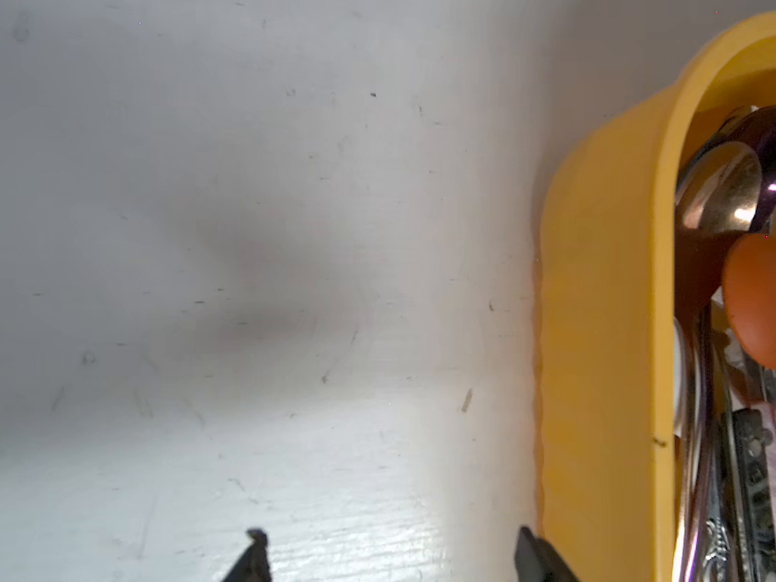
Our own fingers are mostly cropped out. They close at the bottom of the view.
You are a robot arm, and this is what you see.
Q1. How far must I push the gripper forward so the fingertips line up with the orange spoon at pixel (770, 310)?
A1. 7.7 centimetres

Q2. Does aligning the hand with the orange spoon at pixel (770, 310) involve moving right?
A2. Yes

